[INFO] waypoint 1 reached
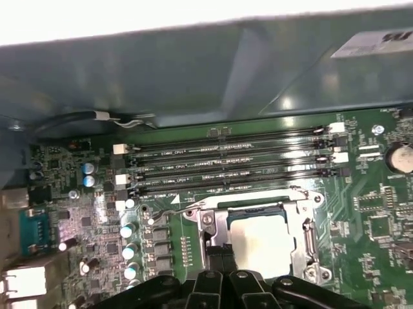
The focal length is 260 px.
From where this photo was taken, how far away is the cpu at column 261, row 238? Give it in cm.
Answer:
17.8
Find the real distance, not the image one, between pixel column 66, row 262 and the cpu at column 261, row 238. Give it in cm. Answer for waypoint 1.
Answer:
14.0
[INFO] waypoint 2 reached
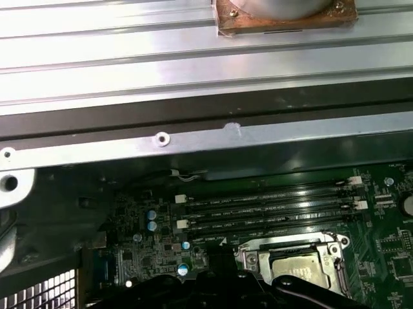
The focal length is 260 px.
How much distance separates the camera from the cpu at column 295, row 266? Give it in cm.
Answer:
20.5
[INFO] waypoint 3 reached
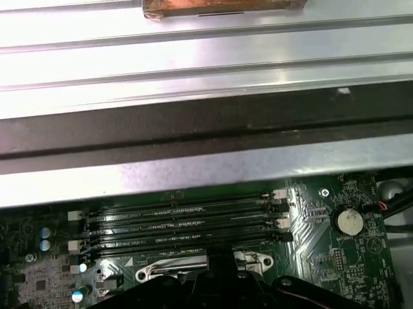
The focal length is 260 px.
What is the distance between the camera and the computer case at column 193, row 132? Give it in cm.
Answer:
5.2
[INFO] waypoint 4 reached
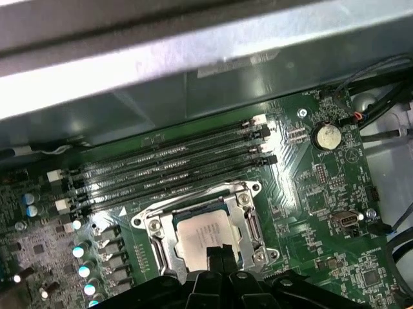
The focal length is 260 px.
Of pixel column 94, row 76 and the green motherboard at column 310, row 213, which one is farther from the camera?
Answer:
green motherboard at column 310, row 213
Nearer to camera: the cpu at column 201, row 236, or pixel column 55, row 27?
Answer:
pixel column 55, row 27
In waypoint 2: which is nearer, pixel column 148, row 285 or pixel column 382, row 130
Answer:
pixel column 382, row 130
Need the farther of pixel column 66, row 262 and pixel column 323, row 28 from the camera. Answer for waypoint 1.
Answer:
pixel column 66, row 262
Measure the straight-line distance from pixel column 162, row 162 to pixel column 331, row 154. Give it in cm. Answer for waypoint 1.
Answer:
11.9
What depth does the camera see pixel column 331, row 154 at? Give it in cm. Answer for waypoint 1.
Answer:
17.6
